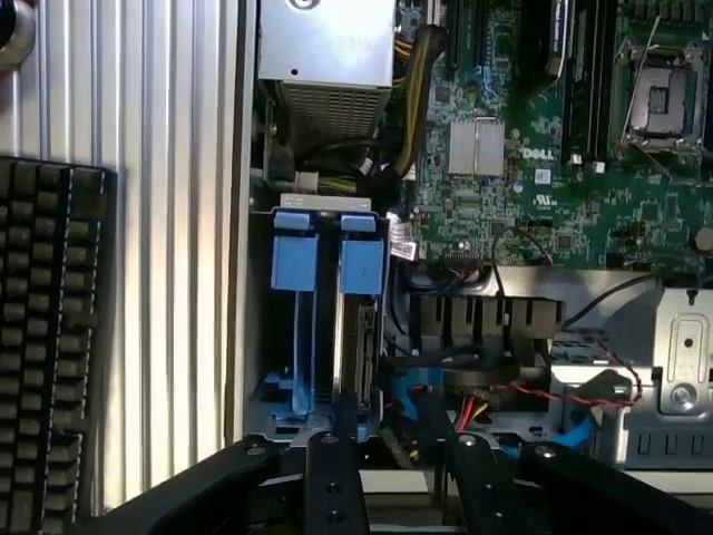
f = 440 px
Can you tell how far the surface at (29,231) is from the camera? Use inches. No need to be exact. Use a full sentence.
The surface at (29,231) lies at roughly 13 inches from the camera.

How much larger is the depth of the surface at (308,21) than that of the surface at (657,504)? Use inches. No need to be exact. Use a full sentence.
The depth gap between the surface at (657,504) and the farther surface at (308,21) is 5 inches.

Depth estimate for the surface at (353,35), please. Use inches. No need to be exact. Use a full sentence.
Relative to the camera, the surface at (353,35) sits at a depth of 8 inches.

